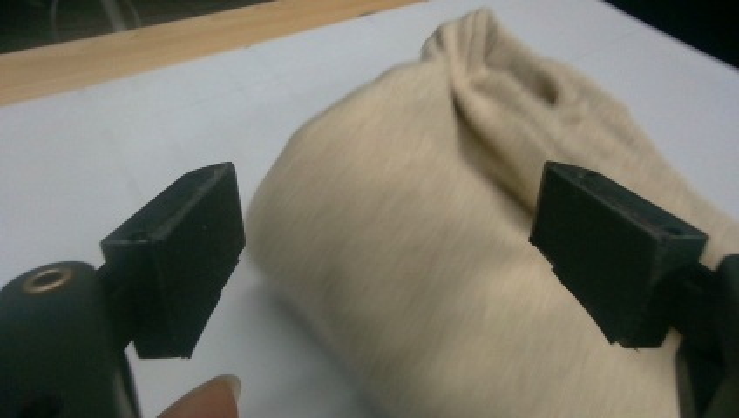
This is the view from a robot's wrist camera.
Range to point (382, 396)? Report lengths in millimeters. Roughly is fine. Maybe 150 millimetres.
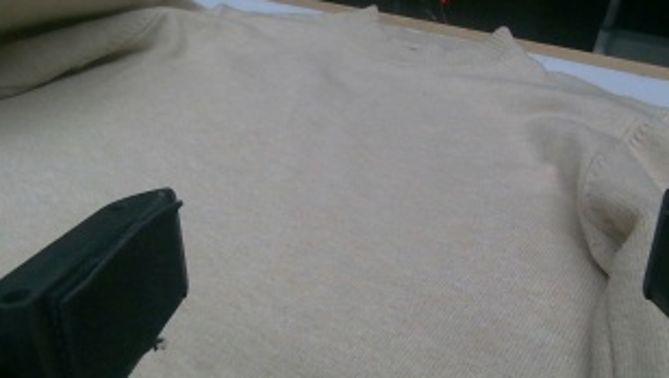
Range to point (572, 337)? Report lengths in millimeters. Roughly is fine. Maybe 164 millimetres.
